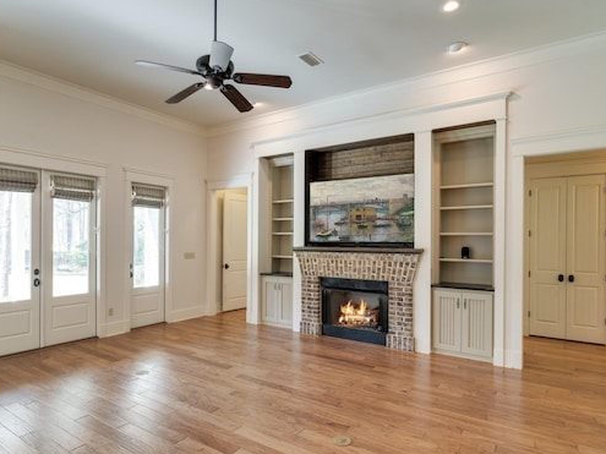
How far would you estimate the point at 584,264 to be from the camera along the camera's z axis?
5723 mm

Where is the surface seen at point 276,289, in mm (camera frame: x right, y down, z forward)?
(-472, 1065, 6407)

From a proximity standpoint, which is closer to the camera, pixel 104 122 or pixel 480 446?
pixel 480 446

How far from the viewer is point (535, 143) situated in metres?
4.46

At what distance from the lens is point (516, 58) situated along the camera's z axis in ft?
15.0

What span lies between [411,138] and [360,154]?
33.2 inches

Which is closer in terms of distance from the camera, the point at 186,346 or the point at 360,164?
the point at 186,346

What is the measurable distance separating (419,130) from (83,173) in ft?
15.3

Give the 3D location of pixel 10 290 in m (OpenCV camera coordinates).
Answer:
(-3.68, 0.80, 4.49)

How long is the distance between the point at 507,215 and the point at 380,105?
7.19 feet

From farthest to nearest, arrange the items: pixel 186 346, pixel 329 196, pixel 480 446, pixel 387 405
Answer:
pixel 329 196
pixel 186 346
pixel 387 405
pixel 480 446

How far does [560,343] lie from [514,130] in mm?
3204

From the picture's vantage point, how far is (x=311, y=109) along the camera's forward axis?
19.8 feet

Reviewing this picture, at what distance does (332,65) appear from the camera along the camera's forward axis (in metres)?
4.71

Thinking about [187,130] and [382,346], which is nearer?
[382,346]

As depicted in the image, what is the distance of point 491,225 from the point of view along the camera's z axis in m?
5.11

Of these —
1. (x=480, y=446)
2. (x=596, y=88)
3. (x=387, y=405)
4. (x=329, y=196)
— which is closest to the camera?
(x=480, y=446)

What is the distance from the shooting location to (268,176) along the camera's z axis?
6.72 meters

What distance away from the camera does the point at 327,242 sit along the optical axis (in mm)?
5898

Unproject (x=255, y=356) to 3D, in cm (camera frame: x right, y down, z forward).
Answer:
(-60, 161, 464)

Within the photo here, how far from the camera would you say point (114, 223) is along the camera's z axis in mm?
5638

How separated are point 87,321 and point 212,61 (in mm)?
4210

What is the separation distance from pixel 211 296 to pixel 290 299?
178 cm
